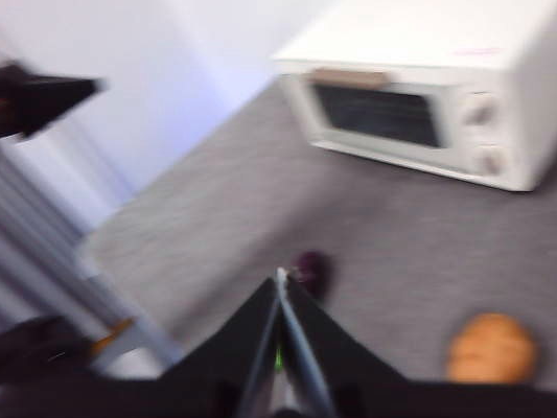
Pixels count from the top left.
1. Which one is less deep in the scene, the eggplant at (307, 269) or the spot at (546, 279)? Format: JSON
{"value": "spot at (546, 279)"}
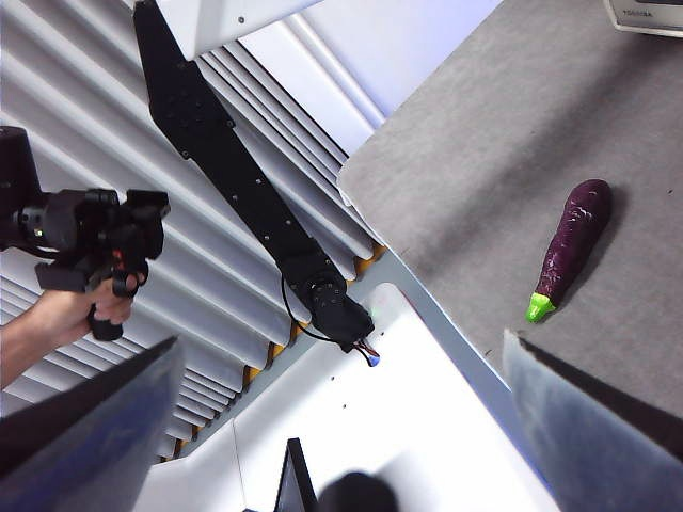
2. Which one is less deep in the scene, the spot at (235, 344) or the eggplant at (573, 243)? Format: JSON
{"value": "eggplant at (573, 243)"}
